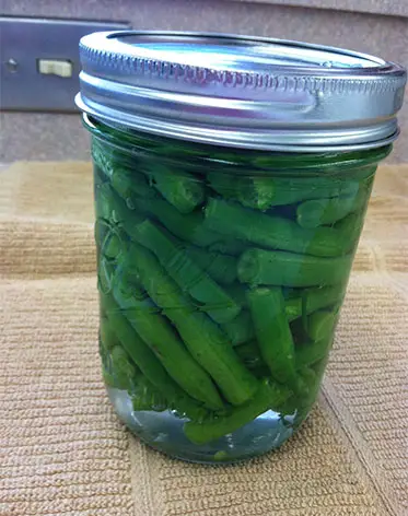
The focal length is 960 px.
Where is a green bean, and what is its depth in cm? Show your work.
Location: (195, 330)
Edges: (131, 247), (248, 398)
Apparent size = √((248 − 131)² + (398 − 247)²) = 191 px
True size ≈ 4.8 cm
Depth = focal length × true size ÷ apparent size = 960 × 4.8 ÷ 191 = 24.1 cm
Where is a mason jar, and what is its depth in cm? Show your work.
Location: (228, 225)
Edges: (201, 461), (247, 38)
Apparent size = √((247 − 201)² + (461 − 38)²) = 425 px
True size ≈ 10.5 cm
Depth = focal length × true size ÷ apparent size = 960 × 10.5 ÷ 425 = 23.7 cm
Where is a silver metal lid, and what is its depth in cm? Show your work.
Location: (240, 91)
Edges: (82, 74), (400, 104)
Apparent size = √((400 − 82)² + (104 − 74)²) = 319 px
True size ≈ 7.3 cm
Depth = focal length × true size ÷ apparent size = 960 × 7.3 ÷ 319 = 22.0 cm
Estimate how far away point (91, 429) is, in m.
0.272
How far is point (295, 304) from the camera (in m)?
0.246
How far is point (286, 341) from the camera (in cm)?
24.8
